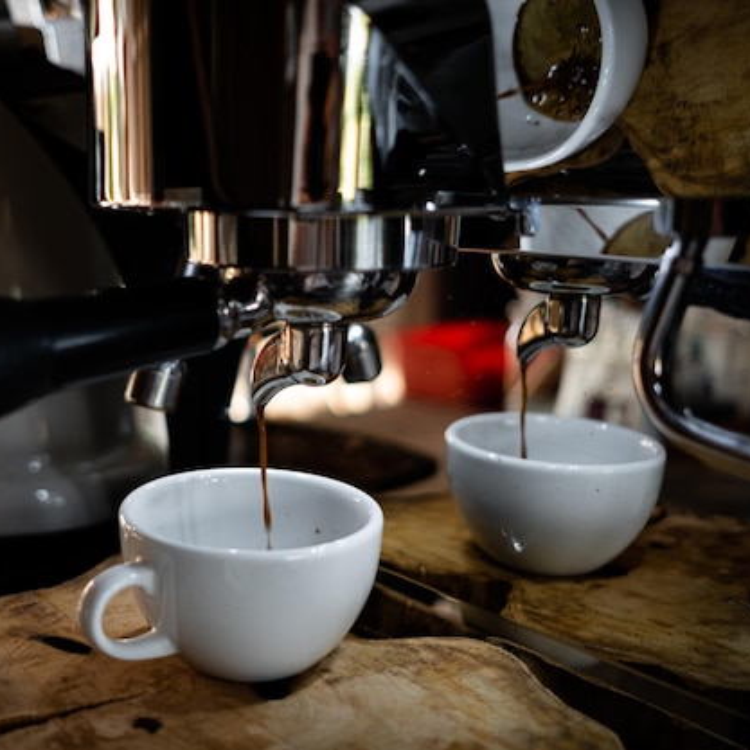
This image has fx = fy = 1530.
Before I go further, how long is the white ceramic cup @ x=238, y=572?

I make the white ceramic cup @ x=238, y=572 about 4.2 in.

How broad is the white cup handle @ x=99, y=607?

Just about 1.1 in.

Let me know the depth of the white cup handle @ x=99, y=607.

20.7 in, roughly.

What's the minimum gripper opening that fits around the white ceramic cup @ x=238, y=572?

About 2.9 in across.

